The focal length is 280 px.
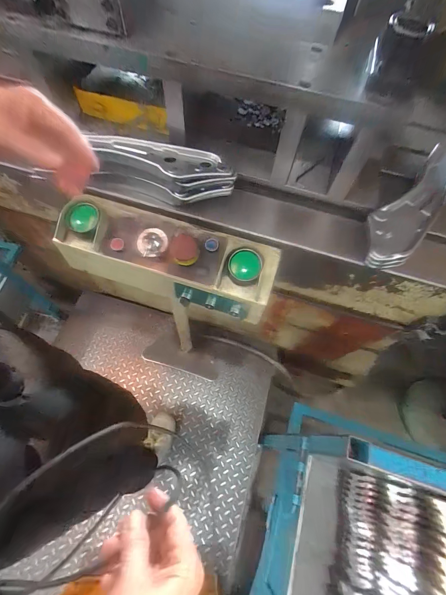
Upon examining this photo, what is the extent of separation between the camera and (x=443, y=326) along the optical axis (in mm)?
667

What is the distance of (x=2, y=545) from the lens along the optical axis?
29.6 centimetres

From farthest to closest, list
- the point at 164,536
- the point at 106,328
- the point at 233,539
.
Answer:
the point at 106,328, the point at 233,539, the point at 164,536

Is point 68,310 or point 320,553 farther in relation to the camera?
point 68,310

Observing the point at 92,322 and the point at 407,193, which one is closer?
the point at 407,193

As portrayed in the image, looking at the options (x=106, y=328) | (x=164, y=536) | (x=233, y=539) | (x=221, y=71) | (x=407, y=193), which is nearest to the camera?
(x=164, y=536)

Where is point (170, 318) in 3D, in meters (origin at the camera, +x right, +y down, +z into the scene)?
(-0.250, 0.097, 1.318)

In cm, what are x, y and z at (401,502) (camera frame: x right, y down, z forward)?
(38.5, 44.2, 60.0)

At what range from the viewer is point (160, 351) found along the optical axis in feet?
4.140

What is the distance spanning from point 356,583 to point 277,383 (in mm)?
982

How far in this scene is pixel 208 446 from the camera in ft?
3.660

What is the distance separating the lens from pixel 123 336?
129.3 centimetres

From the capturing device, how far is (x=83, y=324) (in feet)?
4.368

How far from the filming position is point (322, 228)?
0.669 metres

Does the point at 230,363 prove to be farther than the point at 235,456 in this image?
Yes

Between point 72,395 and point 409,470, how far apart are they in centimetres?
55.7

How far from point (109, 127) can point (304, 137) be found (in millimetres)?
525

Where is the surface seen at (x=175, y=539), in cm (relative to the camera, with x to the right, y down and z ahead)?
(-4.2, 21.3, 24.6)

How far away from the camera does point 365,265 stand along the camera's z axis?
600 millimetres

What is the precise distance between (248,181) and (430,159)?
465 mm

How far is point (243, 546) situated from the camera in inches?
43.81

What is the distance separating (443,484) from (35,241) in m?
1.355

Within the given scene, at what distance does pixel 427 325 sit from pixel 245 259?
0.488 m
